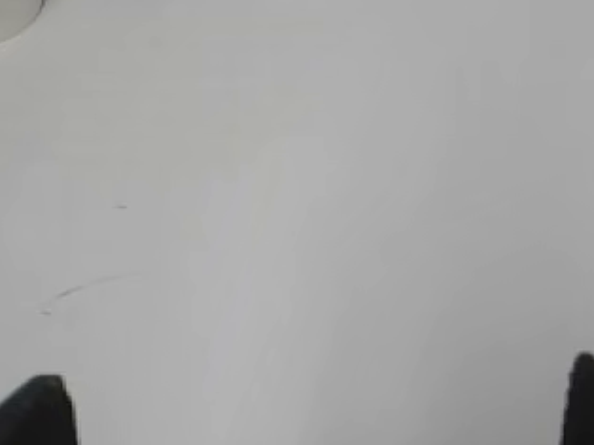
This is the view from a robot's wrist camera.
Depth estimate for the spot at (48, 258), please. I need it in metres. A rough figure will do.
0.40 m
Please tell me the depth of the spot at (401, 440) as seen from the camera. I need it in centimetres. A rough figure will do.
34 cm
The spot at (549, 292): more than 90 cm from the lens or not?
No
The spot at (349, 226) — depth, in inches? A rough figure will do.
16 in
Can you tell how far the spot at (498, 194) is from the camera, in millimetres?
407 mm
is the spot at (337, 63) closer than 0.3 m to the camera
No
